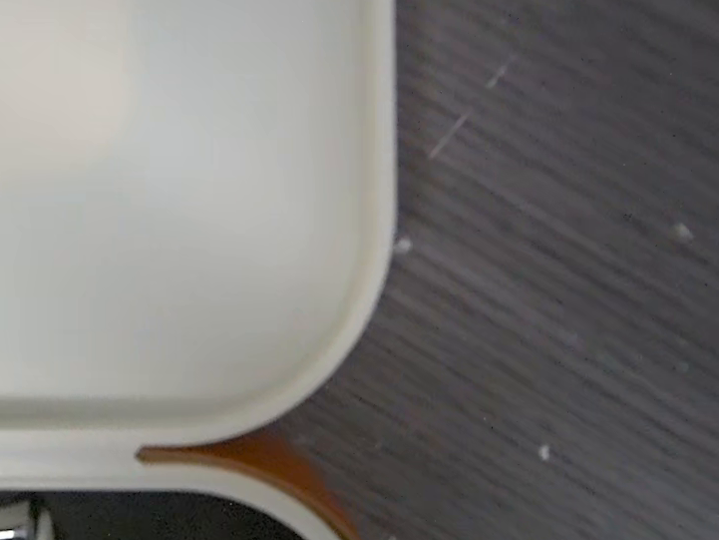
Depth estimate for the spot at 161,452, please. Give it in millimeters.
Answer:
91
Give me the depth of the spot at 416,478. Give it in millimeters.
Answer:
106
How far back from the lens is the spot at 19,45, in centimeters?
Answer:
8.1
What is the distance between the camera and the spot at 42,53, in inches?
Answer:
3.2
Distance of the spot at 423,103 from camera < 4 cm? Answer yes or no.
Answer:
no
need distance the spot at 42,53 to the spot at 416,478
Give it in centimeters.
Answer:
7.8
